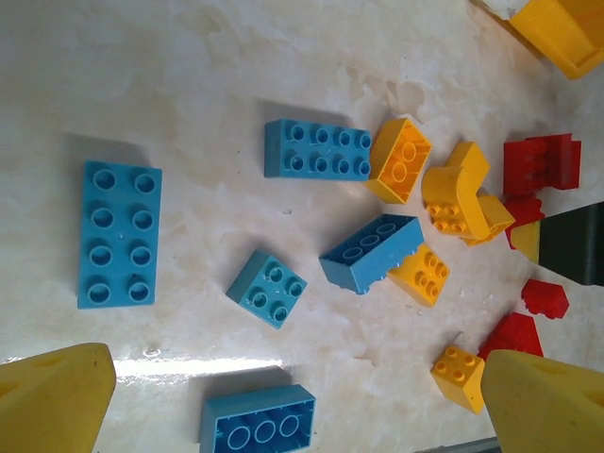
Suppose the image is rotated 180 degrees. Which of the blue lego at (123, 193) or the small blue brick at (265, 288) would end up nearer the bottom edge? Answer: The blue lego
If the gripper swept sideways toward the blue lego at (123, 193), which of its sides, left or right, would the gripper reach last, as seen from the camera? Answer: Left
